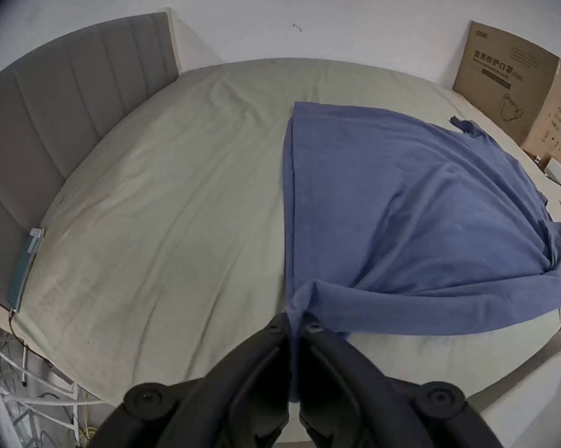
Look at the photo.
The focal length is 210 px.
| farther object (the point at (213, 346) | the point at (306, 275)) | the point at (306, 275) |
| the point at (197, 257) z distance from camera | 19 centimetres |
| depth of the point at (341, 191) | 23 centimetres |
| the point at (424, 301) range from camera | 14 centimetres |
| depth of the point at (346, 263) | 17 centimetres |
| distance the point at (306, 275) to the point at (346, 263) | 4 centimetres |
